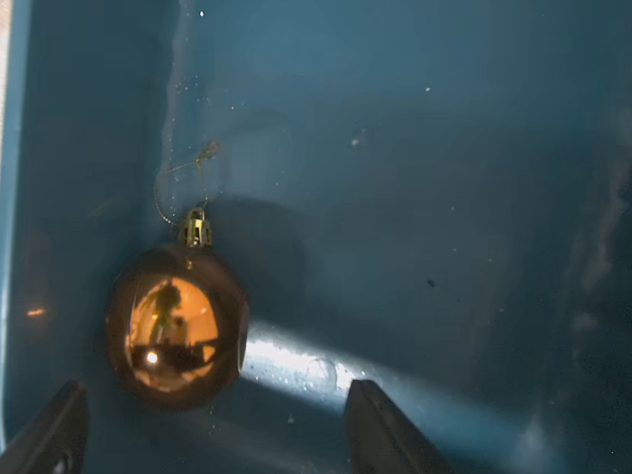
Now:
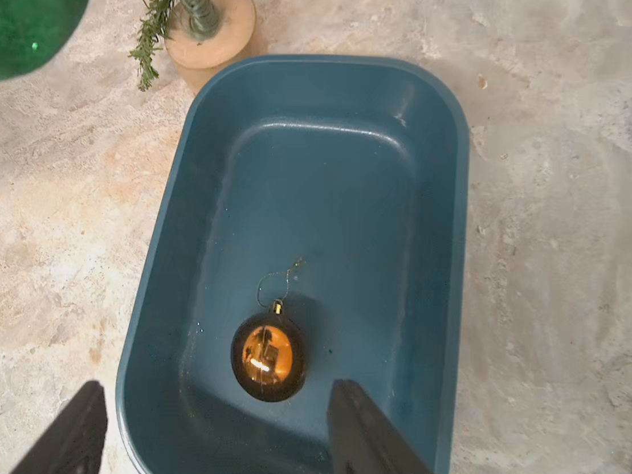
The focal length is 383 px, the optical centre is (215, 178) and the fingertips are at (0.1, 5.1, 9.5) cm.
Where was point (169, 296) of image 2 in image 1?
[90, 203]
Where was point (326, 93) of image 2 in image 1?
out of view
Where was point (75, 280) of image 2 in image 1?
out of view
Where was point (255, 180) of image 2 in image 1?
out of view
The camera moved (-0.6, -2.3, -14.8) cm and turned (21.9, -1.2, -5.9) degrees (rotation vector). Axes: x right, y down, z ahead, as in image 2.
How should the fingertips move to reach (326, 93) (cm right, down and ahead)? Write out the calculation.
In image 1: out of view, so can't triangulate
Estimated depth ≈ 26.3 cm
Right of the camera ≈ 7.6 cm
Down from the camera ≈ -5.5 cm
From the fingertips = (right, down, depth) - fingertips = (7.6, -5.5, 26.3) - (0.1, 5.1, 9.5) = (7.5, -10.6, 16.8) cm
If I closed now, would that point be between the fingertips? no
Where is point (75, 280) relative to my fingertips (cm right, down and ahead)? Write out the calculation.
In image 1: out of view, so can't triangulate
Estimated depth ≈ 32.2 cm
Right of the camera ≈ -11.8 cm
Down from the camera ≈ 7.9 cm
From the fingertips = (right, down, depth) - fingertips = (-11.8, 7.9, 32.2) - (0.1, 5.1, 9.5) = (-11.9, 2.8, 22.7) cm
If I closed now, would that point be between the fingertips? no
